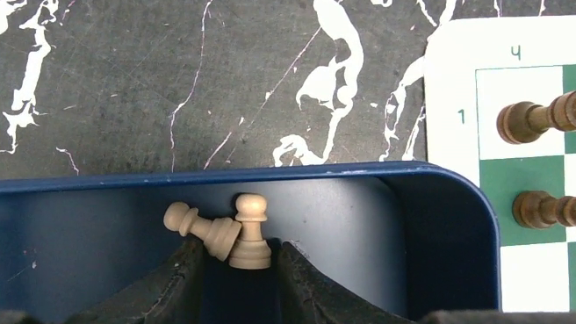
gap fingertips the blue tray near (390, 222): 62 mm
